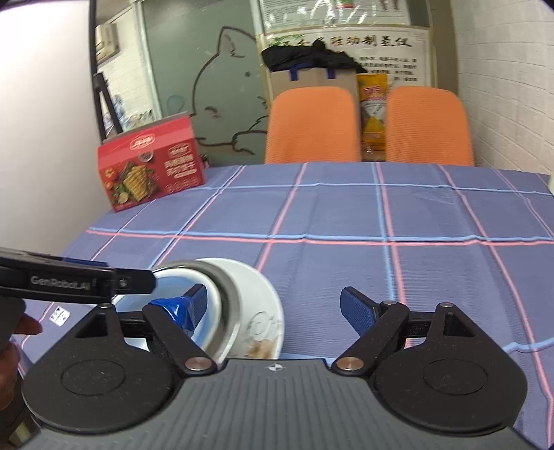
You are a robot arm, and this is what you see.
Prompt: The surface at (189, 23) is it farther from camera than the surface at (443, 58)?
Response: Yes.

Prompt: The surface at (487, 130) is it farther from camera than the surface at (350, 43)?
Response: No.

Prompt: The surface at (354, 350) is it farther from camera than the surface at (330, 221)?
Response: No.

Prompt: Camera-to-surface at (270, 126) range in m? Digits only.
Response: 0.969

Prompt: Straight-line distance, the surface at (189, 23) to the surface at (443, 58) in m? Digits only.
Response: 1.499

